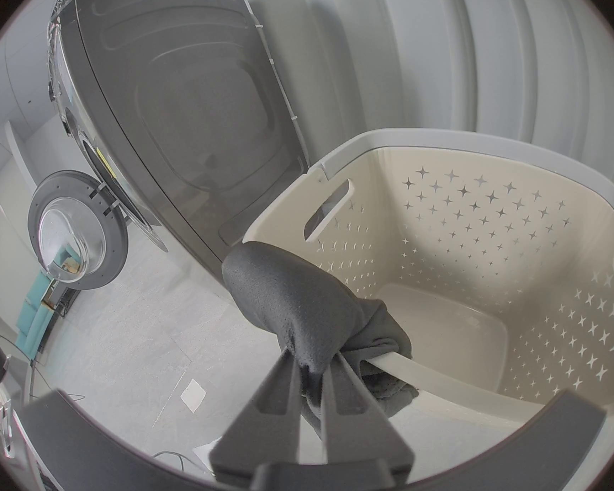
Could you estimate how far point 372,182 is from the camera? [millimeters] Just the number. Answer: 262
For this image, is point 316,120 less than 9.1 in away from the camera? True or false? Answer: false
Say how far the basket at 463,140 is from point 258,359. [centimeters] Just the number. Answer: 57.7
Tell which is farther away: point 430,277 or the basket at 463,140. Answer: point 430,277
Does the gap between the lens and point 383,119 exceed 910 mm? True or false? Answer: false
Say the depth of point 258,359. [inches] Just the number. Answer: 16.1
